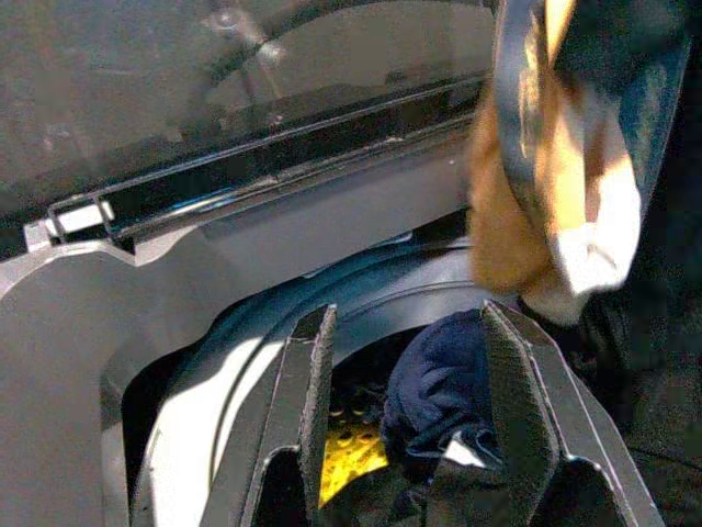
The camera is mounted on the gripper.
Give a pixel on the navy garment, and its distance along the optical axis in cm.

[440, 384], 41.1cm

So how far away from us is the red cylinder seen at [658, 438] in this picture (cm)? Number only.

Not in the image

